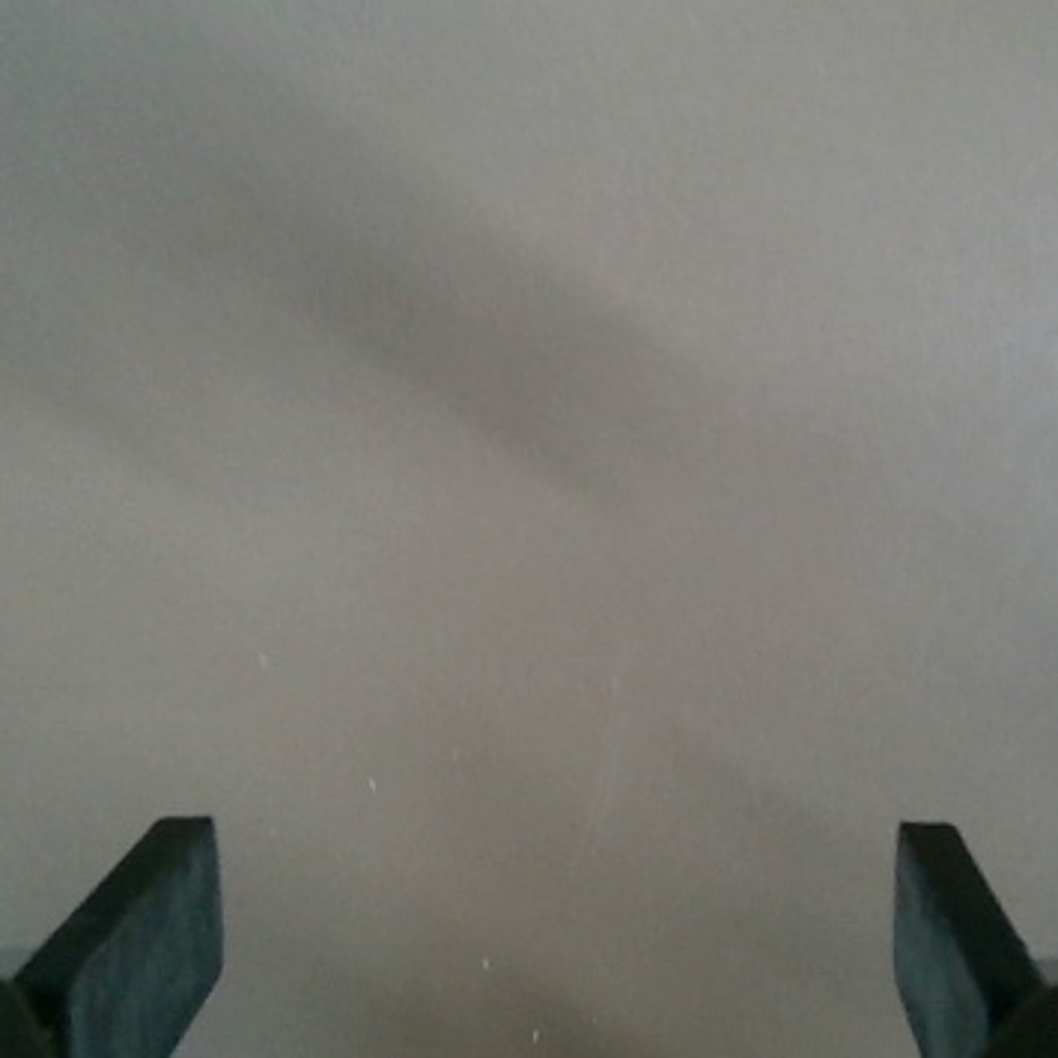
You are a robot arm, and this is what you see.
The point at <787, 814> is 0.0 centimetres above the table.
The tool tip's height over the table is 11.5 centimetres.
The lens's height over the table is 25.6 centimetres.
